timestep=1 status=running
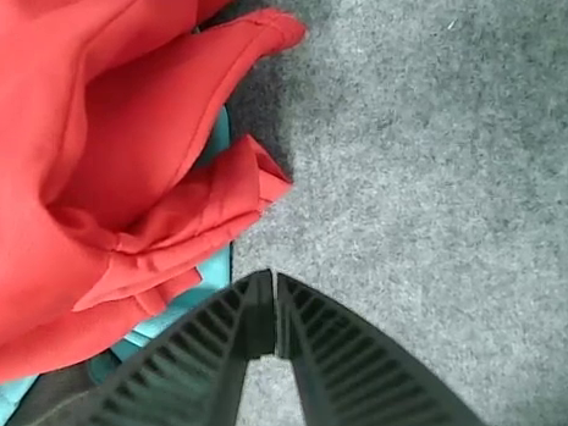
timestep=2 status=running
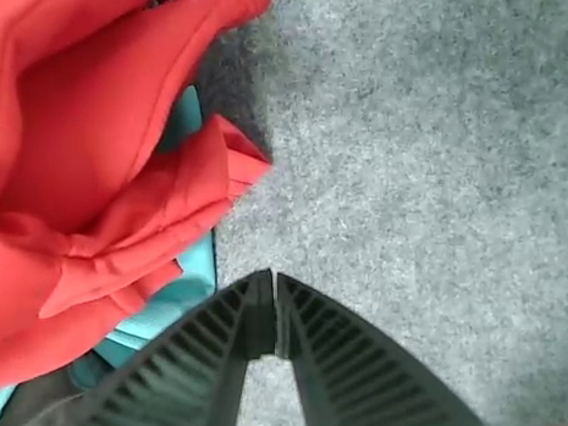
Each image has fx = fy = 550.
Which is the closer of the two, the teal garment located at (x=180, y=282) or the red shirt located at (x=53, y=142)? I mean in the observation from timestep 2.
the red shirt
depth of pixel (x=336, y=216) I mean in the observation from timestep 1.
0.246 meters
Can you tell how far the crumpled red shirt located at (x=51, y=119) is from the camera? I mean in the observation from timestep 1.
0.125 meters
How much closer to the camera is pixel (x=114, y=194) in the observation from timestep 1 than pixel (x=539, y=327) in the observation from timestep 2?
0.076 meters
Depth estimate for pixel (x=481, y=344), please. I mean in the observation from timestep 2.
0.229 meters
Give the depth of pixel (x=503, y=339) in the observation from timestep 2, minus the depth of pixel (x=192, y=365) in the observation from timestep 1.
0.127 meters
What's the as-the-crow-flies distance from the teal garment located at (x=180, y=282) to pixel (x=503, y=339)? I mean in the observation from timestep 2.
0.137 meters
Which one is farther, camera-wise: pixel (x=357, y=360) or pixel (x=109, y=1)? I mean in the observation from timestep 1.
pixel (x=109, y=1)
